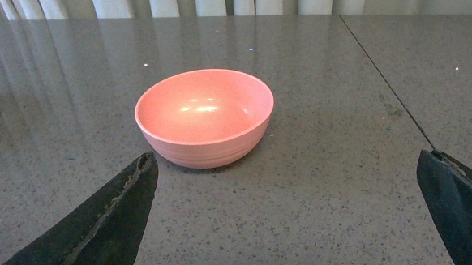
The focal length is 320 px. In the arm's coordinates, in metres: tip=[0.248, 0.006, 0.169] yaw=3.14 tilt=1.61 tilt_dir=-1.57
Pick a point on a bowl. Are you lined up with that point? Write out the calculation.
Bowl: at (204, 116)
Where the gripper would land, going straight down: below the picture
Offset right in the picture ≈ -0.070 m
Offset up in the picture ≈ 0.249 m
Picture right, in the arm's axes = (cos(yaw), sin(yaw)) = (cos(3.14), sin(3.14)) = (-1.000, 0.002)
Picture up, in the arm's axes = (-sin(yaw), cos(yaw)) = (-0.002, -1.000)
Move = offset right × picture right + offset up × picture up = -0.070 × (-1.000, 0.002) + 0.249 × (-0.002, -1.000) = (0.070, -0.249) m
New position = tip + move = (0.248, 0.006) + (0.070, -0.249) = (0.318, -0.243) m
Distance to move = √(0.070² + (-0.249)²) = 0.259 m
Lined up (within 0.02 m)? 0.259 ≥ 0.02, so no
